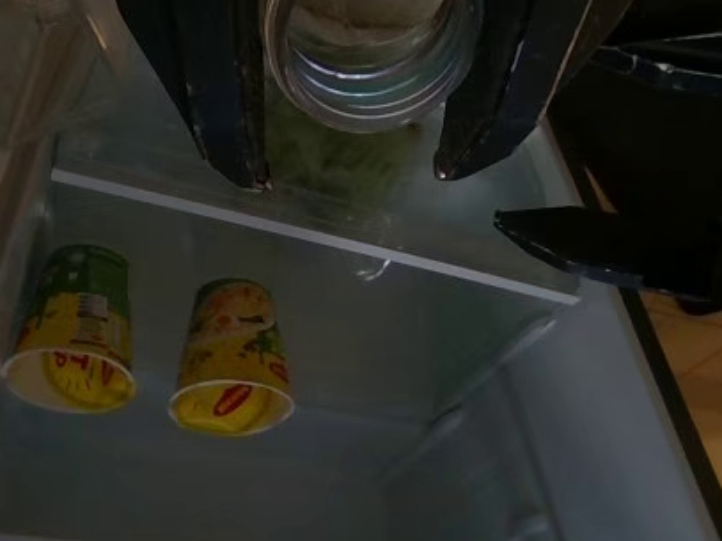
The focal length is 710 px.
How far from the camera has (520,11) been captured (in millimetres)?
75

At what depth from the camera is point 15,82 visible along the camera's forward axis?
305 mm

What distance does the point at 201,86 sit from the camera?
78 millimetres

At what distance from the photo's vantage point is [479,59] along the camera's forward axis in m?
0.09

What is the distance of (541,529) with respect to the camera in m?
0.61

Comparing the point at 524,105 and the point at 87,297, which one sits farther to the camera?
the point at 87,297

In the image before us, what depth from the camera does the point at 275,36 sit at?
9.2 centimetres

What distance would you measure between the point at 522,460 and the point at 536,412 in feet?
0.15

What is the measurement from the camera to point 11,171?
308 millimetres

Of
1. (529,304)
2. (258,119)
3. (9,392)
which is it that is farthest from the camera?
(529,304)

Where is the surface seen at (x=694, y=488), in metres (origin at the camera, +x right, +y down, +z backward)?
(0.232, 0.153, -0.517)

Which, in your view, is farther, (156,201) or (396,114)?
(156,201)

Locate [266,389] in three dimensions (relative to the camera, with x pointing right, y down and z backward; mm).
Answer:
(-74, 93, -550)

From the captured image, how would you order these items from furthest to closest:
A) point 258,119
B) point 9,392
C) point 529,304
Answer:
point 529,304 → point 9,392 → point 258,119

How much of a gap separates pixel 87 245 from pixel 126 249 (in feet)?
0.10

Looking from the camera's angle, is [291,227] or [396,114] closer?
[396,114]

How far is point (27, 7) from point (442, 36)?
293mm

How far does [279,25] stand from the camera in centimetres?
9.1

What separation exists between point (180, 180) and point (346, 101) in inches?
17.03

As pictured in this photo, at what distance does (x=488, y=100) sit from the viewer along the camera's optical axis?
87 mm

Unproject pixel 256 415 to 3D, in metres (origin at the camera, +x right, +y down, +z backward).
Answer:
(-0.082, 0.114, -0.547)

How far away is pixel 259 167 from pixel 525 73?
0.117 feet

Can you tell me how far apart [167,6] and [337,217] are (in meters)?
0.50
